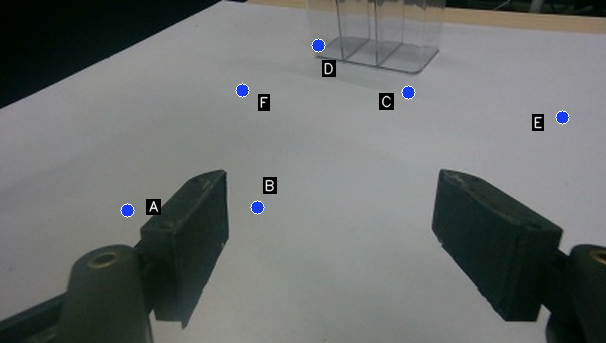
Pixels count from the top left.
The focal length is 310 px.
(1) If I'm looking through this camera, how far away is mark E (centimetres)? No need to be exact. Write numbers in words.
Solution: twenty-three centimetres
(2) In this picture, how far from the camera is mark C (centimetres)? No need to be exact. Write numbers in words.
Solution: twenty-eight centimetres
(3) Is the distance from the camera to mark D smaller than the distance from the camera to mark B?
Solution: no
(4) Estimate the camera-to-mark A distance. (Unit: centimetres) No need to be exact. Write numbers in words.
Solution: twenty-four centimetres
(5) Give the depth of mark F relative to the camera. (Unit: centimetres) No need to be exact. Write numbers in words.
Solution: thirty-four centimetres
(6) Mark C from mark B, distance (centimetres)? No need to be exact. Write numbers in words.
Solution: seventeen centimetres
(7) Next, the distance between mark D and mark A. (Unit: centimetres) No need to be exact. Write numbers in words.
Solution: twenty-five centimetres
